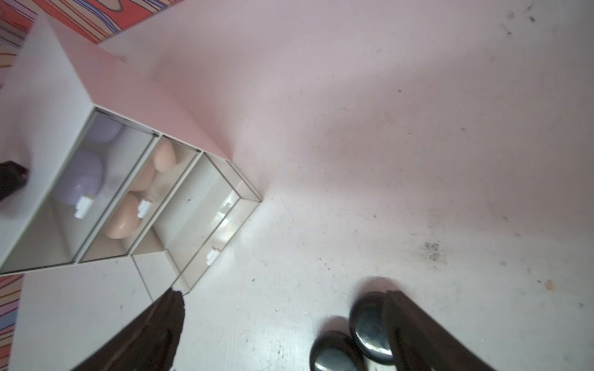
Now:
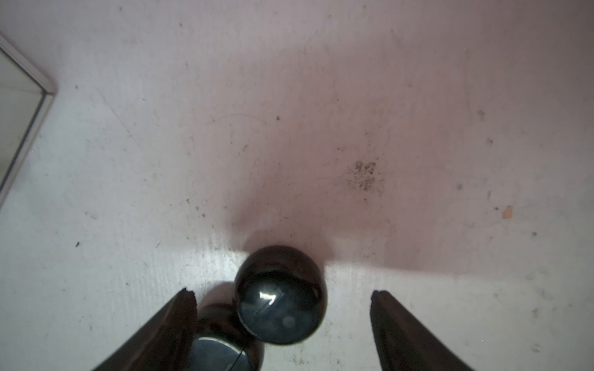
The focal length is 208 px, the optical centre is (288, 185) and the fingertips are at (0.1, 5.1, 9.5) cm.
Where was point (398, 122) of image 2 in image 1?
[449, 221]
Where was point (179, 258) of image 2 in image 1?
[311, 296]
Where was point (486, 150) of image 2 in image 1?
[516, 240]
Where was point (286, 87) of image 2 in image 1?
[379, 201]
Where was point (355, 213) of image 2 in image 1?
[429, 275]
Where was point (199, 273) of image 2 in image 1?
[322, 307]
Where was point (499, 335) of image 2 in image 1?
out of view
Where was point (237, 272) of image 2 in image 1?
[349, 310]
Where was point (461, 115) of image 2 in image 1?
[491, 218]
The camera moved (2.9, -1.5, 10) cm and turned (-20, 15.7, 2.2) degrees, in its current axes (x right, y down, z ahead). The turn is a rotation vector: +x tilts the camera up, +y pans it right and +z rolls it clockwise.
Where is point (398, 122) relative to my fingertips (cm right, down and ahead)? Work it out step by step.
Same point in image 1: (449, 221)
Lens distortion: small
Corrected for the turn = (449, 221) rotated by (20, -15.7, -2.2) degrees = (372, 143)
Disparity in x = 372 − 398 = -26 px
Pixels from centre = 372 − 288 = 84 px
Depth = (focal length × move right − pixels from centre × move ahead) ÷ disparity = (208 × 2.9 − 84 × 10) ÷ (-26) = (603.2 − 840) ÷ (-26) = -236.8 ÷ (-26) = 9.1 cm
Right of the camera ≈ 4.9 cm
Down from the camera ≈ -2.6 cm
From the fingertips = (right, down, depth) − fingertips = (4.9, -2.6, 9.1) − (0.1, 5.1, 9.5) = (4.8, -7.7, -0.4) cm
Would closing now pinch that exact spot? no
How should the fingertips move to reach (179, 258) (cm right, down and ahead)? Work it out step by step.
Same point in image 1: (311, 296)
Lens distortion: small
Corrected for the turn = (311, 296) rotated by (20, -15.7, -2.2) degrees = (256, 215)
Disparity in x = 256 − 179 = 77 px
Pixels from centre = 256 − 288 = -32 px
Depth = (focal length × move right − pixels from centre × move ahead) ÷ disparity = (208 × 2.9 − (-32) × 10) ÷ 77 = (603.2 − (-320)) ÷ 77 = 923.2 ÷ 77 = 12.0 cm
Right of the camera ≈ -6.3 cm
Down from the camera ≈ 4.0 cm
From the fingertips = (right, down, depth) − fingertips = (-6.3, 4.0, 12.0) − (0.1, 5.1, 9.5) = (-6.4, -1.1, 2.5) cm
Would closing now pinch that exact spot? no
